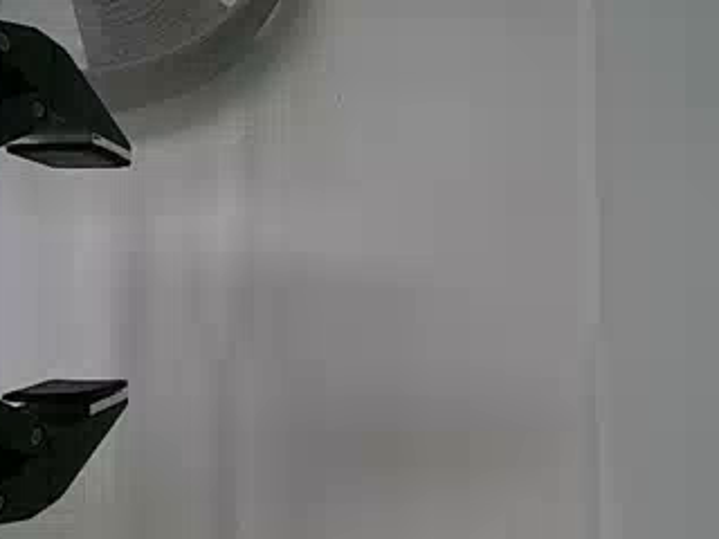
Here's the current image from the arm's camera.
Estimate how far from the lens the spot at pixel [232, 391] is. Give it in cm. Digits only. 29.2
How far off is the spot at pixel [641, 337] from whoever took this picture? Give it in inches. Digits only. 15.9
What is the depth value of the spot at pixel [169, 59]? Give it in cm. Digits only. 25.0
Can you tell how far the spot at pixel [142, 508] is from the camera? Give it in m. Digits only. 0.271
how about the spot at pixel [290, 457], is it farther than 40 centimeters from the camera No
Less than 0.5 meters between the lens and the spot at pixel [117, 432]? Yes
